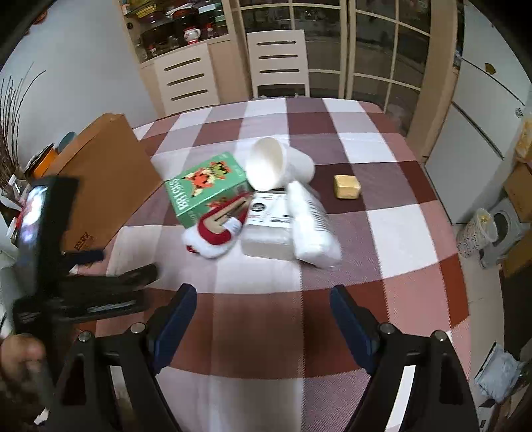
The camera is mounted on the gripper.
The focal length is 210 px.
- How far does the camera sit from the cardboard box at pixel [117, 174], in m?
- The cardboard box at pixel [117, 174] sits about 0.263 m away.
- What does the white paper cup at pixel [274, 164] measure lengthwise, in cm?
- Probably 9.0 cm.
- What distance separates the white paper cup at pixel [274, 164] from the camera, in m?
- Its depth is about 0.246 m.
